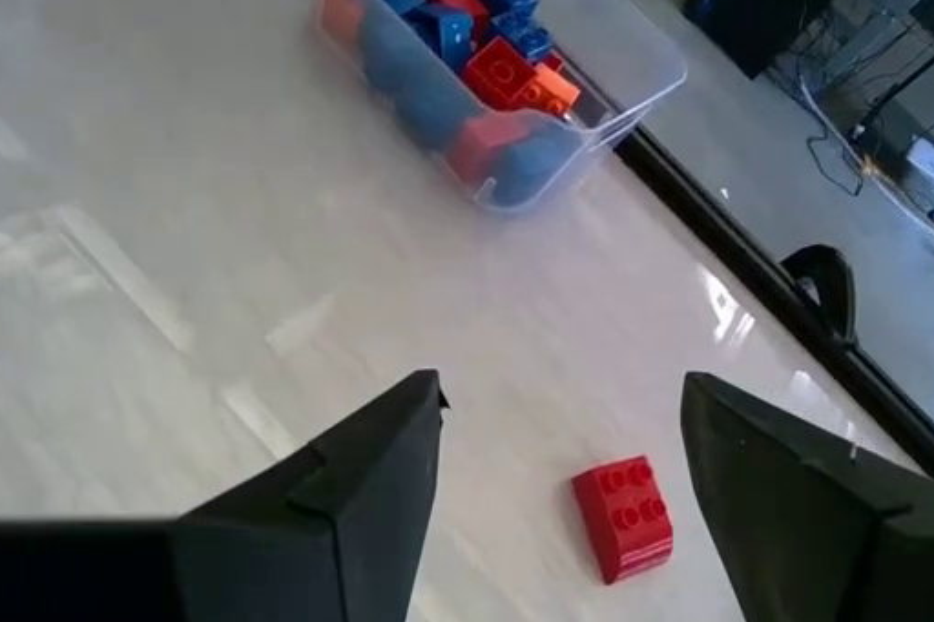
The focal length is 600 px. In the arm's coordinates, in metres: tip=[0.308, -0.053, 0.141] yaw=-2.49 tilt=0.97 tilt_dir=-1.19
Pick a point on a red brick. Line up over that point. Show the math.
Red brick: at (624, 515)
Going straight down, the gripper lands at: (389, 538)
Error right in the image: about 0.100 m
Error up in the image: about 0.014 m
Image right, in the arm's axes = (cos(yaw), sin(yaw)) = (cos(-2.49), sin(-2.49)) = (-0.795, -0.606)
Image up, in the arm's axes = (-sin(yaw), cos(yaw)) = (0.606, -0.795)
Move = error right * image right + error up * image up = 0.100 * (-0.795, -0.606) + 0.014 * (0.606, -0.795) = (-0.071, -0.072) m
Target = tip + move = (0.308, -0.053) + (-0.071, -0.072) = (0.237, -0.125) m
Distance to move = sqrt((-0.071)^2 + (-0.072)^2) = 0.101 m
Lined up before moving (within 0.02 m)? 0.101 >= 0.02, so no
